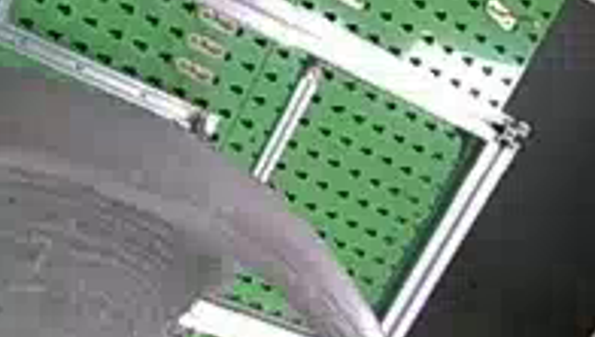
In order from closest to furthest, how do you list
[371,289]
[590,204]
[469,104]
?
[469,104] → [371,289] → [590,204]

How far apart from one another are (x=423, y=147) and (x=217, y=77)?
46.2cm

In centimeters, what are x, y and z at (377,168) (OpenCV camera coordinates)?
(15.9, -0.1, 139.1)

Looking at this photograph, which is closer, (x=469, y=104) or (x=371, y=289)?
(x=469, y=104)

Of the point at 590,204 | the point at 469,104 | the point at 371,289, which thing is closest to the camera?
the point at 469,104

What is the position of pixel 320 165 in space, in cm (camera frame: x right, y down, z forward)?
(4.0, -0.7, 135.1)

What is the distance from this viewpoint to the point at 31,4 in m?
1.093

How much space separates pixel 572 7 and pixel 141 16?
914 millimetres

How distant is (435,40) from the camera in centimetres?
134.2

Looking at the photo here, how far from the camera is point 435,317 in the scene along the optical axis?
1615 millimetres

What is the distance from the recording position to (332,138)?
1340 mm

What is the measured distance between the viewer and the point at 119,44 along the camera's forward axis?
3.805ft

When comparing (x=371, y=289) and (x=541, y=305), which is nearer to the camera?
(x=371, y=289)

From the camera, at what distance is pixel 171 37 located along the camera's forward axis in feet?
3.888

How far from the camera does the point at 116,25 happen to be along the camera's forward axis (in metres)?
1.149

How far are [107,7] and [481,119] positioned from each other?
0.871 m

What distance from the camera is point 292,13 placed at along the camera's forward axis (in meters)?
0.379

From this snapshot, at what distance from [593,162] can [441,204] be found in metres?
1.289

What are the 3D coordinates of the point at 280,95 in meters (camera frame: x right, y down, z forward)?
(-0.037, -0.142, 1.282)

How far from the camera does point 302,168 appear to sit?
1341mm

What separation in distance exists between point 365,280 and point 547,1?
683mm

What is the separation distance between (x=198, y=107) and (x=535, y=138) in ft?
2.553

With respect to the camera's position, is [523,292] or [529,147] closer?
[529,147]
